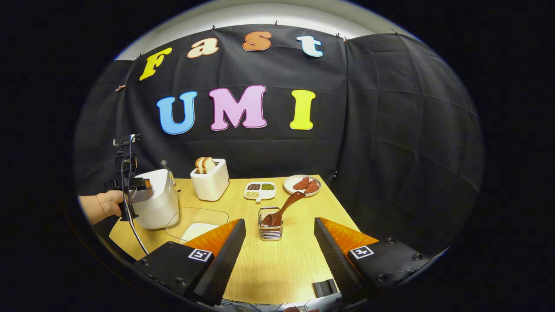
**From where the camera sits, does the wooden spoon near (284, 208) lie nearer than the spot near (210, 180)?**
yep

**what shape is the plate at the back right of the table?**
Round

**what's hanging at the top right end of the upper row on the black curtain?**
It's a pale letter "t".

**How far off is the spot at pixel (279, 76) from whoever took this picture?**
30.0 inches

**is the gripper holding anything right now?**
No, the jaws are open and nothing is between their tips.

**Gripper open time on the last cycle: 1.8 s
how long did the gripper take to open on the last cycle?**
It took 1.8 s to open.

**Tell which is farther away: the spot at pixel (315, 121) or the spot at pixel (383, 138).**
the spot at pixel (315, 121)

**What's the z-distance of the spot at pixel (315, 60) from the camera?**
29.5 inches

